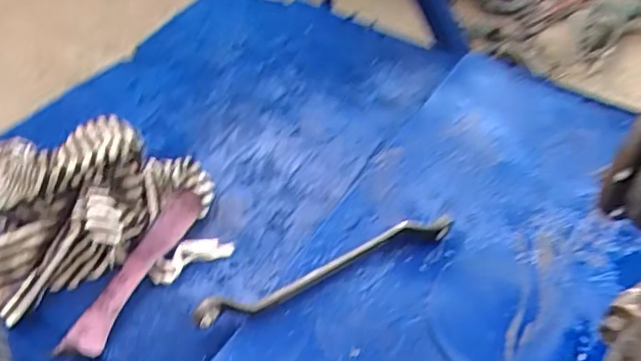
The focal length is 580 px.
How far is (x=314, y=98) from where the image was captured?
3.019 feet

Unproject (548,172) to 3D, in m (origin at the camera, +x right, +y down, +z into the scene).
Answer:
(0.324, -0.012, 0.819)

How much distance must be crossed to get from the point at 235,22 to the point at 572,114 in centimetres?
58.9

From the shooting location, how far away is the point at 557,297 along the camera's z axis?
0.69 m

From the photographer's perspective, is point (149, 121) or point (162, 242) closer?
point (162, 242)

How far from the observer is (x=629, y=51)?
137.5cm

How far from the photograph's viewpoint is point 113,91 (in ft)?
3.19

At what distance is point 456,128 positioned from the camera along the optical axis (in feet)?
2.79

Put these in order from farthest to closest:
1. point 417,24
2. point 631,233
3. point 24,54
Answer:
point 417,24 > point 24,54 > point 631,233

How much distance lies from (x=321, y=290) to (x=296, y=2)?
2.090 feet

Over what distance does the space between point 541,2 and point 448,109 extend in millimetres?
842

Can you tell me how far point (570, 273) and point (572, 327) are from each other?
0.250 ft

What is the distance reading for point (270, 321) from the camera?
2.122 ft

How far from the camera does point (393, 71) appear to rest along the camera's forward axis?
946 millimetres

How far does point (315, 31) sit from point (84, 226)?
1.805 ft

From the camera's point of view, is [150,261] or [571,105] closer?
[150,261]

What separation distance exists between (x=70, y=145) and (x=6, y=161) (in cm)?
12.4

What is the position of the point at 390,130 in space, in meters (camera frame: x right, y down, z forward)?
(0.103, -0.073, 0.844)

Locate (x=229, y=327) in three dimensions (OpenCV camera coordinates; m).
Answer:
(-0.103, 0.165, 0.648)

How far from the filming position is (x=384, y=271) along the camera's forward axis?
68.3cm

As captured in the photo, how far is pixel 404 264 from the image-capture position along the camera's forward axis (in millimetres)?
695

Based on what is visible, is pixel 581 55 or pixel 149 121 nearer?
pixel 149 121

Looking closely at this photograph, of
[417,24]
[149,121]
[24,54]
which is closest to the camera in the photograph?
[149,121]
